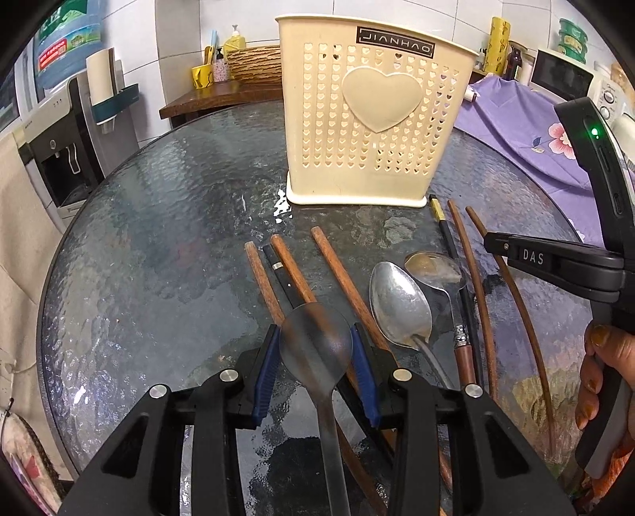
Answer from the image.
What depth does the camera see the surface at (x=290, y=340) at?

That's 0.109 m.

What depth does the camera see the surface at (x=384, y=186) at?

That's 0.197 m.

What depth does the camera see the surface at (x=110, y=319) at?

That's 0.128 m.

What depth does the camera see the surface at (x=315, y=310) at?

That's 0.119 m.

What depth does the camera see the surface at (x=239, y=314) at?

That's 0.141 m.

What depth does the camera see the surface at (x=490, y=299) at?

That's 0.153 m.

